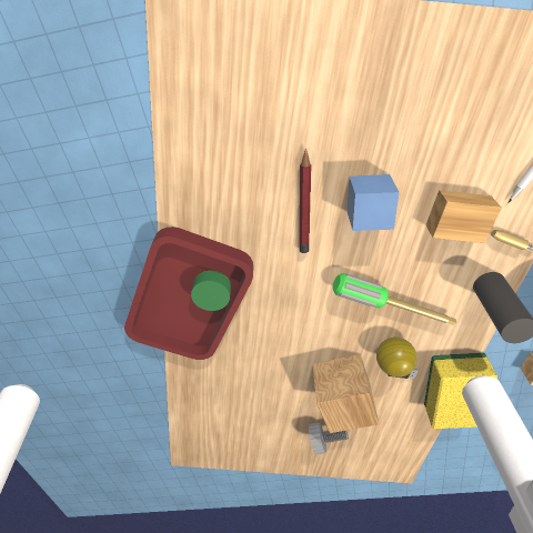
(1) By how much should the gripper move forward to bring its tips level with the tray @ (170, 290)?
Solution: approximately 11.4 inches
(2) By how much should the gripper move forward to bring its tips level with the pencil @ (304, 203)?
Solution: approximately 10.9 inches
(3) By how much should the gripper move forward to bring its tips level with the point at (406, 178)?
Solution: approximately 11.2 inches
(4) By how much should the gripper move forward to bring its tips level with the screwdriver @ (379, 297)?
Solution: approximately 10.2 inches
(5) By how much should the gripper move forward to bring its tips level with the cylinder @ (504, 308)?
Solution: approximately 8.9 inches
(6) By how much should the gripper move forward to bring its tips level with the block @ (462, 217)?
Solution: approximately 10.1 inches
